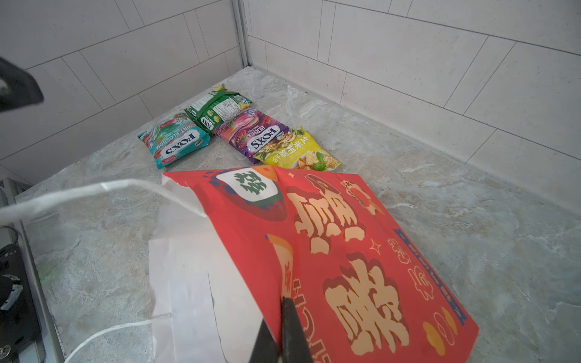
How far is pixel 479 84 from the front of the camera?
37.6cm

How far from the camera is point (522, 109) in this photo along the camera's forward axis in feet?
1.167

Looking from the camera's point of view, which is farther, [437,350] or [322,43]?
[322,43]

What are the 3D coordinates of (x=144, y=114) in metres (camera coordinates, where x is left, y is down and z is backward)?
(0.431, -0.238, -0.643)

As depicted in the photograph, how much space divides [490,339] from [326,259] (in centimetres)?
30.2

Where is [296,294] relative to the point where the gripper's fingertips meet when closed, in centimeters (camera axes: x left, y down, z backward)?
(-1.1, 0.8, -3.4)

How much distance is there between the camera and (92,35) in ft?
1.580

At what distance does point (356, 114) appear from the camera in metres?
0.560

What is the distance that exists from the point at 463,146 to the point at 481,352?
1.221 ft

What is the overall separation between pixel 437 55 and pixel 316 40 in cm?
29.5

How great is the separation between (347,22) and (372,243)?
0.498 meters

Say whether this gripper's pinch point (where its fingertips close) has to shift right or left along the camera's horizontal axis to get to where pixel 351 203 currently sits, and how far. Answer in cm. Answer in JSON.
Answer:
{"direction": "right", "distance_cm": 8.8}

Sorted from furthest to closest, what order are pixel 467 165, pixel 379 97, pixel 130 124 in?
pixel 130 124 → pixel 379 97 → pixel 467 165

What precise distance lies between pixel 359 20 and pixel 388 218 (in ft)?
1.399

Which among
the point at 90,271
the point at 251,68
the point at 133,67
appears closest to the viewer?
the point at 90,271

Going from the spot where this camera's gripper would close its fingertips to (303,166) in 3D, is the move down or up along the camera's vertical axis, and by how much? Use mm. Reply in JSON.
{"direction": "up", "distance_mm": 106}

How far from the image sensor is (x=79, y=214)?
43.3 cm

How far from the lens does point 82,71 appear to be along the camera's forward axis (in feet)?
1.642

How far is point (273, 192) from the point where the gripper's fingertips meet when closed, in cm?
9.2

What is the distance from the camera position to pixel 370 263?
7.77 inches

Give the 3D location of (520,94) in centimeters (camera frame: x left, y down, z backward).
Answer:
(-40.9, -16.1, -34.8)

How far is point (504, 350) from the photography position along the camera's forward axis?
269mm

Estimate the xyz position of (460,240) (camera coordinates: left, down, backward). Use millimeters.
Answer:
(-312, 73, -352)

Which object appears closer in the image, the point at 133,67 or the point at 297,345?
the point at 297,345

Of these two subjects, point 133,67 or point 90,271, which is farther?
point 133,67

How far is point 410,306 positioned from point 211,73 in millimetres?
823

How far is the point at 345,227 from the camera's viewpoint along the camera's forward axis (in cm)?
20.8
